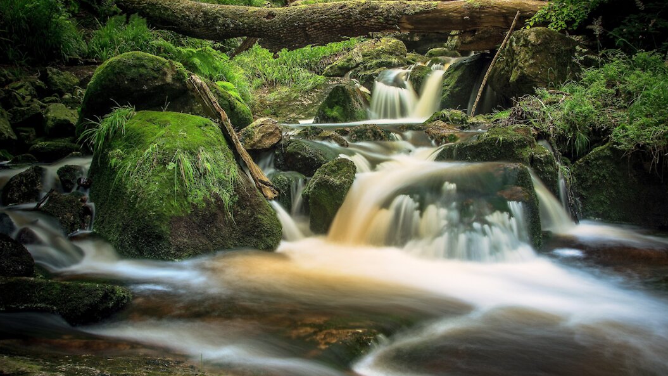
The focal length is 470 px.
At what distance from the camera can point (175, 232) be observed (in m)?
4.95

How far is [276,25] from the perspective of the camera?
9.97m

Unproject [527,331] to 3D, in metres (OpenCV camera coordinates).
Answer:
(1.45, 1.08, 3.47)

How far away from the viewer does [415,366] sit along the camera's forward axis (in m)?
3.00

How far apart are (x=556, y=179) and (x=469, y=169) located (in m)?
1.35

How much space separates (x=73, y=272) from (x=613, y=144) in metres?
6.61

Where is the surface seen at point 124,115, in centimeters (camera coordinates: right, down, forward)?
(-266, -92, 601)

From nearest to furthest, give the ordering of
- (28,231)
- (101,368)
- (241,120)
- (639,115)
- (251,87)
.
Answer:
(101,368) → (28,231) → (639,115) → (241,120) → (251,87)

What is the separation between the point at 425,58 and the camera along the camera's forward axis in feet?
46.0

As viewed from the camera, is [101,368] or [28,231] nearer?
[101,368]

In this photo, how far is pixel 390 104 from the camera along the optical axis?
11.1m

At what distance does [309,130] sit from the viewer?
8232mm

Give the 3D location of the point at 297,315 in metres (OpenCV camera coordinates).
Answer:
(-0.28, 0.99, 3.68)

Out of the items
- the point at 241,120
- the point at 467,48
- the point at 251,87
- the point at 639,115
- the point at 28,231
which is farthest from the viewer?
the point at 251,87

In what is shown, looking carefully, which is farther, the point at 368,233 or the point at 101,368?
the point at 368,233

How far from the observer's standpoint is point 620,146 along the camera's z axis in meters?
5.94

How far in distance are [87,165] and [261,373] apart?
484cm

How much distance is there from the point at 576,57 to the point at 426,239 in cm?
503

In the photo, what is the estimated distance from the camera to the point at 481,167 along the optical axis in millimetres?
5846

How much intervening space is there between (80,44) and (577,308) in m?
9.78

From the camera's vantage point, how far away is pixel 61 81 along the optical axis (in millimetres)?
8250

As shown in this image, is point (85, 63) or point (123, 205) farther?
point (85, 63)

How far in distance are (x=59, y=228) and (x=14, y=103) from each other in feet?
11.5
